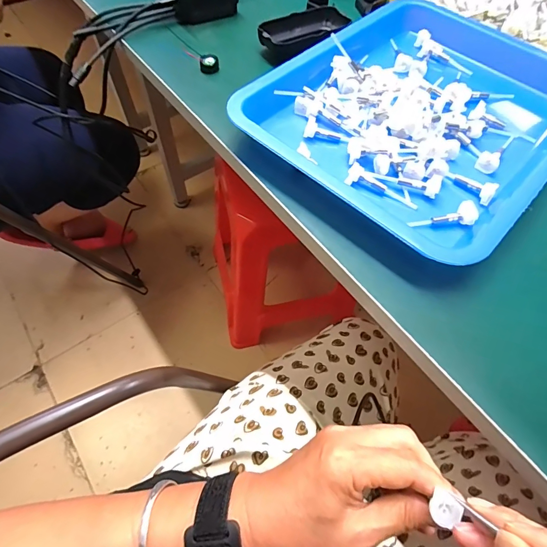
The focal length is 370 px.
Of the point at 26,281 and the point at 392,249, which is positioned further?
the point at 26,281

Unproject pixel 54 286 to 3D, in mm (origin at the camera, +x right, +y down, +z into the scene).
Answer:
(-700, 41, 1184)

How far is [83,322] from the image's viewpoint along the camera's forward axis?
1093 millimetres

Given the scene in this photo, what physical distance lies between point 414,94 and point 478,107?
2.76 inches

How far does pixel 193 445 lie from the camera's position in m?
0.440

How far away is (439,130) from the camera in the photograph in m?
0.358

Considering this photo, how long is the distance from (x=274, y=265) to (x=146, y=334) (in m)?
0.421

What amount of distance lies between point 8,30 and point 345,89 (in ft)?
7.988

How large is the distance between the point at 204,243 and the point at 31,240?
0.476 m

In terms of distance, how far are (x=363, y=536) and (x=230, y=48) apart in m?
0.506

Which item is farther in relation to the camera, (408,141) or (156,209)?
(156,209)

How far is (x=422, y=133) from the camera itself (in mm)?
347

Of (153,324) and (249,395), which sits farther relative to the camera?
(153,324)

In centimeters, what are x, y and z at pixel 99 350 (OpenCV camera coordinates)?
(-49.2, 21.7, 104.4)

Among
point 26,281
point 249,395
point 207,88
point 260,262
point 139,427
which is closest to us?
point 207,88

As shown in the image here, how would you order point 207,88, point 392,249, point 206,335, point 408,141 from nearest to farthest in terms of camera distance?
point 392,249 < point 408,141 < point 207,88 < point 206,335

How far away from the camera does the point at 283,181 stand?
342 millimetres

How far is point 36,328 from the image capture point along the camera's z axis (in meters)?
1.074

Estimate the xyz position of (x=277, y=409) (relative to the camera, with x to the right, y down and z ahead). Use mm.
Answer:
(5, 162, 440)

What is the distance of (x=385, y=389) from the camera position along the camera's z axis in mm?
512

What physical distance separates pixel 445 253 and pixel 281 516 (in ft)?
0.681

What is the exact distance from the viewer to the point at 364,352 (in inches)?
20.73

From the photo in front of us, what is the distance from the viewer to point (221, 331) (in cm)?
106.2
